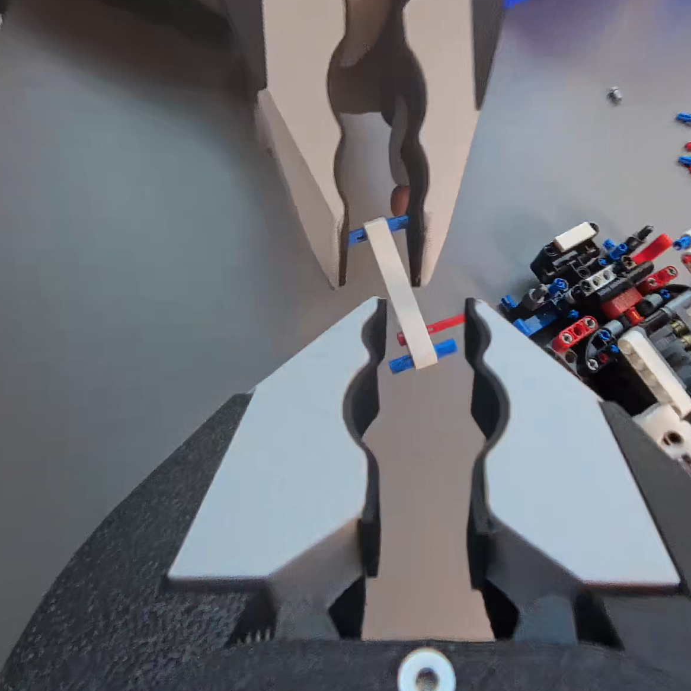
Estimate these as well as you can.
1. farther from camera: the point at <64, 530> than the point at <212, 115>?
No.
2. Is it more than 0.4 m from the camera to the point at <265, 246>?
No.
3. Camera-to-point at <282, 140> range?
Approx. 0.155 m.
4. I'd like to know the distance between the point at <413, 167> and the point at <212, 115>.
Approx. 0.135 m.
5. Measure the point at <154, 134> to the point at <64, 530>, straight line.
Approx. 0.175 m.
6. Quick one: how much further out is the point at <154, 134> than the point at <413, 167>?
Approx. 0.078 m.
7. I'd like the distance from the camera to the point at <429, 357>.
Approx. 0.156 m.
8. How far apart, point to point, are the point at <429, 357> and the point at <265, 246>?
Approx. 0.110 m.
